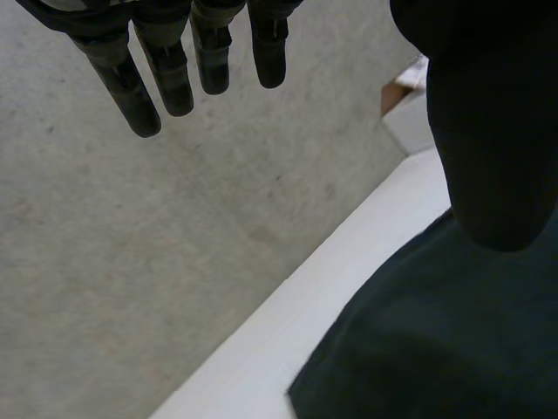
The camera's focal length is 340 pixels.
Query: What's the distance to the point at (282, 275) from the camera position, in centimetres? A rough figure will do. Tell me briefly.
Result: 70 cm, roughly.
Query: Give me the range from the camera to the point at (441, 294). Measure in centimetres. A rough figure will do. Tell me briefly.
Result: Roughly 26 cm.
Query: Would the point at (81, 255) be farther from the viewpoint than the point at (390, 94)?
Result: no
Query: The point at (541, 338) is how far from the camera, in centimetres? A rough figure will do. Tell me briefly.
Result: Close to 18 cm.
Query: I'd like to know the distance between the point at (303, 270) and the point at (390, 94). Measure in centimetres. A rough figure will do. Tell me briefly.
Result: About 43 cm apart.
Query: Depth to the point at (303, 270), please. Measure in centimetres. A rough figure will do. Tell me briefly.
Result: Close to 67 cm.
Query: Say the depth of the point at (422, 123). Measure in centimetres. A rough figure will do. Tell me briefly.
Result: 73 cm from the camera.
